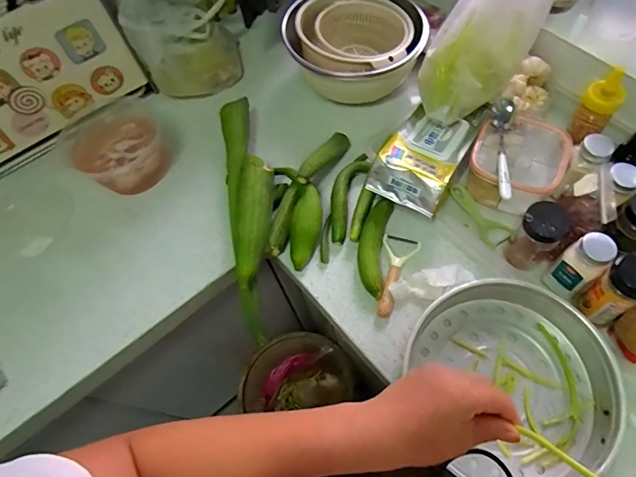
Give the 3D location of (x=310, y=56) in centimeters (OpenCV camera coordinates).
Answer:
(-1.2, -33.1, 76.8)

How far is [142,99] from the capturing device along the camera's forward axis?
2.907 ft

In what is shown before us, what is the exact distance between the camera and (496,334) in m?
0.601

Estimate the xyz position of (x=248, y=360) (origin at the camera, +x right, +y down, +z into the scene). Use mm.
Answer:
(-173, 309, 1077)

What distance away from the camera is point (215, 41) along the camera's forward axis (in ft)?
2.790

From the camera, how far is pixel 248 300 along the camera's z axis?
622 millimetres

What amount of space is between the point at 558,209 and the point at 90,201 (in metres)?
0.751

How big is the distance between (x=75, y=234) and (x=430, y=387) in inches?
27.65

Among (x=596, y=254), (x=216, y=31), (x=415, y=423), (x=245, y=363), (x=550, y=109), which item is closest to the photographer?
(x=415, y=423)

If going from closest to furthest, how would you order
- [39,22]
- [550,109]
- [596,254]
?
1. [596,254]
2. [39,22]
3. [550,109]

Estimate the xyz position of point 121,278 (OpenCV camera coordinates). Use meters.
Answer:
(-0.319, 0.065, 0.711)

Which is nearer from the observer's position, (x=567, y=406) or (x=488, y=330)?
(x=567, y=406)

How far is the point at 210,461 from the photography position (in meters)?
0.326

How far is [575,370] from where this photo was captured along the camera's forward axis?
1.779 feet

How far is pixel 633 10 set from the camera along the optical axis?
0.645 m

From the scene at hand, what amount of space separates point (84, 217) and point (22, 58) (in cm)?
26.4

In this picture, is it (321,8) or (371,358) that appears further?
(321,8)

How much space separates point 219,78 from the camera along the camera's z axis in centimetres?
86.6

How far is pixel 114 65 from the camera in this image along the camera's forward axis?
2.621ft

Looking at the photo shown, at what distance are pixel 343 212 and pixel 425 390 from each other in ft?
1.348

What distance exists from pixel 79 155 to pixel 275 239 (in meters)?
0.380

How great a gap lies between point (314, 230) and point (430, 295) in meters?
0.203

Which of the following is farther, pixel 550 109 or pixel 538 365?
pixel 550 109
